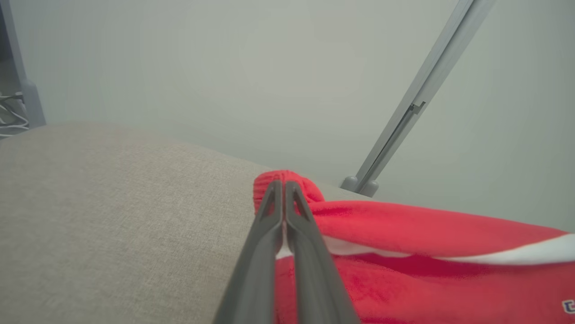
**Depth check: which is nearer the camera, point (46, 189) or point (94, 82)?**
point (46, 189)

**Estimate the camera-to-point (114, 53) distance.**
0.488 metres

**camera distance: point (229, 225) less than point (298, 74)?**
yes

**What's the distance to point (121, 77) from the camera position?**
0.516 metres

